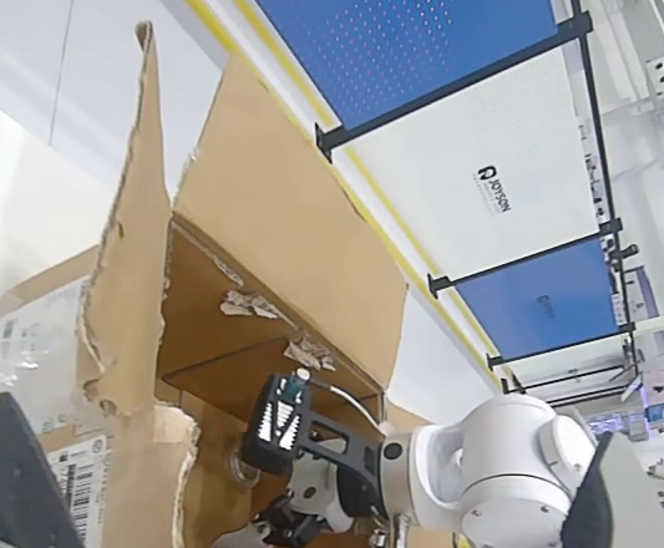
<question>Which is nearer to us in this shot, point (391, 290) or point (662, 197)? Reply in plain English.</question>
<answer>Measured from the camera, the closer of point (391, 290) and point (662, 197) is point (391, 290).</answer>
<question>Looking at this photo, is point (176, 102) farther from the camera than point (19, 217)?</question>
<answer>yes</answer>
<question>What's the camera's distance to point (253, 168)? Reply in plain English.</question>
<answer>From where the picture was taken, point (253, 168) is about 41 centimeters away.</answer>
<question>camera to point (4, 15) distance pls
Reply in plain English.</question>
<answer>Measured from the camera, point (4, 15) is 141 centimeters away.</answer>
<question>Say whether point (657, 366) is located less than 390 centimeters from the camera that shot this.</question>
<answer>no</answer>
